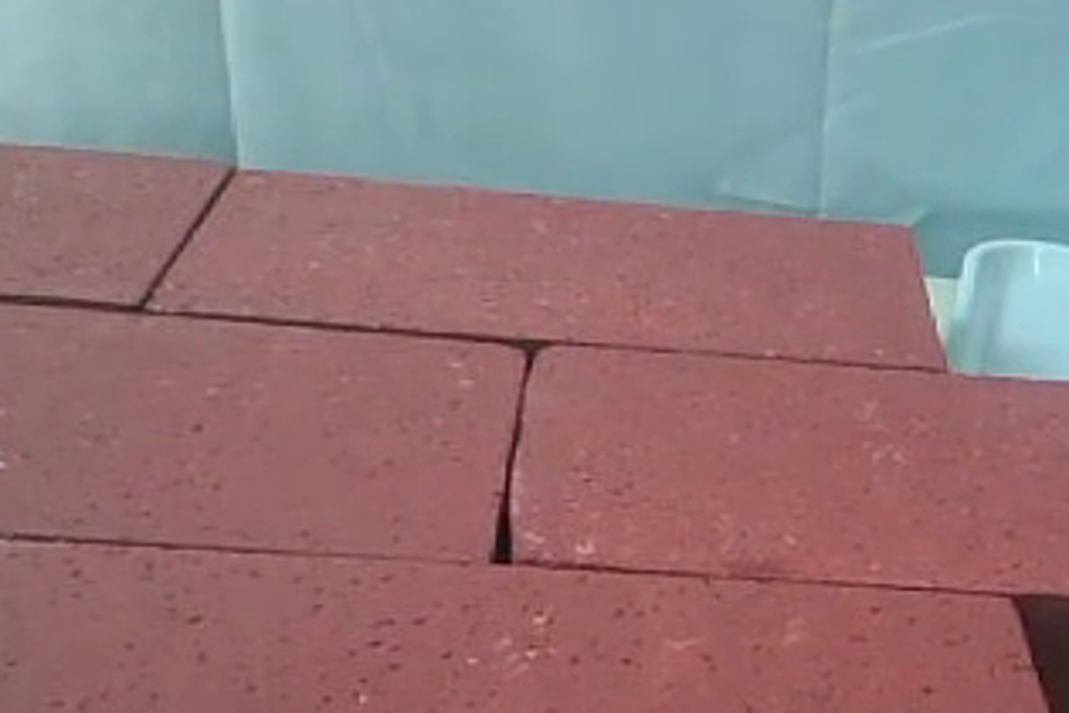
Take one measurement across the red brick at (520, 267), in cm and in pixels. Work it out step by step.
Real size: about 23.1 cm
Endpoints: (193, 239), (927, 302)
Apparent size = sqrt((927 - 193)^2 + (302 - 239)^2) = 737 px
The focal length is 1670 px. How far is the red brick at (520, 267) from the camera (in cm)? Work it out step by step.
Depth = focal length * real size / apparent size = 1670 * 23.1 / 737 = 52.3 cm
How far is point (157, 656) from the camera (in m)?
0.347
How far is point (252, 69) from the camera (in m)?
0.685
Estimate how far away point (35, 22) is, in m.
0.681
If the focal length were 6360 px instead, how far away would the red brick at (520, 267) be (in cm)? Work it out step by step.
Depth = focal length * real size / apparent size = 6360 * 23.1 / 737 = 199.3 cm
